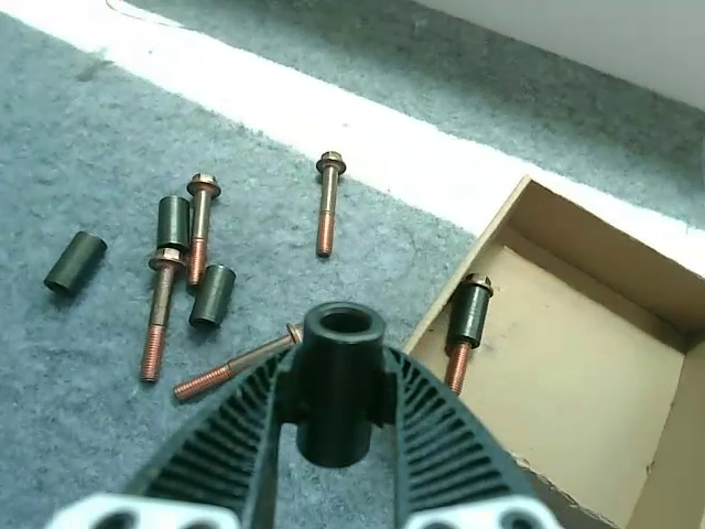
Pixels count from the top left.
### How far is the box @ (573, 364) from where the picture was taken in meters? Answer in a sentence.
Looking through the camera, the box @ (573, 364) is about 0.296 metres away.

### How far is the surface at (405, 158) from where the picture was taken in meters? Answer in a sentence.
Looking through the camera, the surface at (405, 158) is about 0.360 metres away.

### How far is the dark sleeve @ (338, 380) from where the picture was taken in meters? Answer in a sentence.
Looking through the camera, the dark sleeve @ (338, 380) is about 0.107 metres away.

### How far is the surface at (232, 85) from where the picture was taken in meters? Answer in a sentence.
Looking through the camera, the surface at (232, 85) is about 0.371 metres away.

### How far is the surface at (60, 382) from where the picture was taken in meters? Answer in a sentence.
Looking through the camera, the surface at (60, 382) is about 0.253 metres away.

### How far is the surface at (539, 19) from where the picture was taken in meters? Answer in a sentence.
Looking through the camera, the surface at (539, 19) is about 0.427 metres away.

